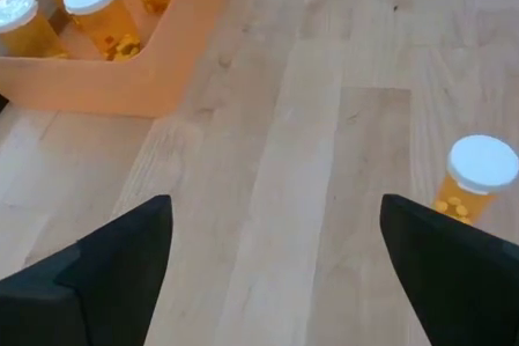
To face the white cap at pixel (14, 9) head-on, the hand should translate 20.0 centimeters to the left and 5.8 centimeters up.
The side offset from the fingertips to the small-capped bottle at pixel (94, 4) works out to 12.7 centimeters to the left.
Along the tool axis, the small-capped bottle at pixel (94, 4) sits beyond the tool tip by 21.1 centimeters.
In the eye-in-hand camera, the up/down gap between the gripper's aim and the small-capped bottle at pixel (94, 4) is 6.2 centimeters up.
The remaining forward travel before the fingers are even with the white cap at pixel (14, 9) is 22.7 centimeters.
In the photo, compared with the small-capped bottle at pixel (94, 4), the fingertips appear lower.
